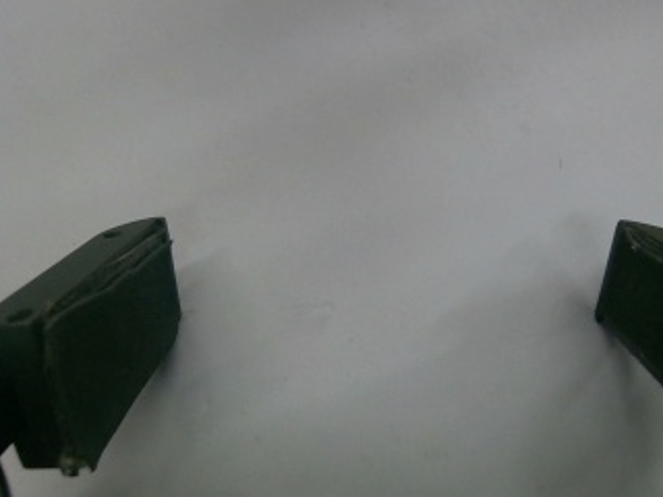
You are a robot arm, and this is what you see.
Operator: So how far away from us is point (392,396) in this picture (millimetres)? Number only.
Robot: 106
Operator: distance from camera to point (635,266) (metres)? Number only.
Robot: 0.079
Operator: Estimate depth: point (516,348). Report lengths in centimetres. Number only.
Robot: 10.7
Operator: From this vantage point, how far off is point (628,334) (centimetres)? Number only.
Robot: 8.3
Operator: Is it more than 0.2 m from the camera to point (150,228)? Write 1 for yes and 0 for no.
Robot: 0
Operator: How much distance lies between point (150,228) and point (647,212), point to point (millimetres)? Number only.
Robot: 122
